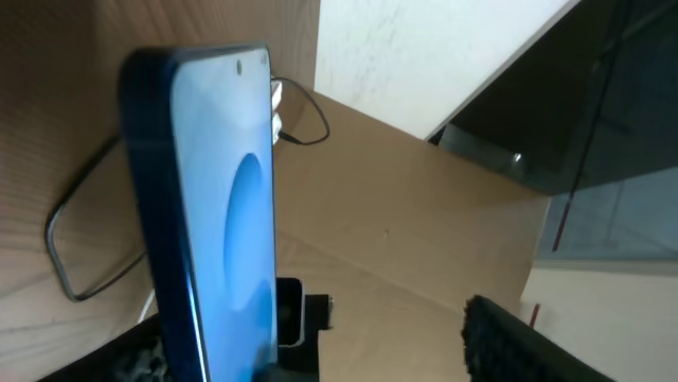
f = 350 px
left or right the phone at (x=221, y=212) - Left
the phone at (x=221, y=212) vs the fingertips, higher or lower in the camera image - Higher
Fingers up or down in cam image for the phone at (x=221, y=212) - Up
